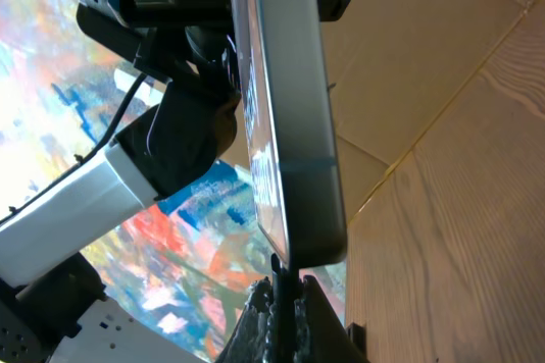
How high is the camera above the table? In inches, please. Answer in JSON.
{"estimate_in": 10.8}
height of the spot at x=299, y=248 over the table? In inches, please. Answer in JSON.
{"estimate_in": 10.5}
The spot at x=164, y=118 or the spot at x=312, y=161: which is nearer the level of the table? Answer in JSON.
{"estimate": "spot at x=312, y=161"}
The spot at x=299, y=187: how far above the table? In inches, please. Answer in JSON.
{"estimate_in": 10.6}
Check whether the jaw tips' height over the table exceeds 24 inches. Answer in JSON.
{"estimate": false}
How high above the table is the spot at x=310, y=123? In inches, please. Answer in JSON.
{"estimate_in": 10.7}
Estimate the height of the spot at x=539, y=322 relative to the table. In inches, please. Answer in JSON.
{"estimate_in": 0.0}
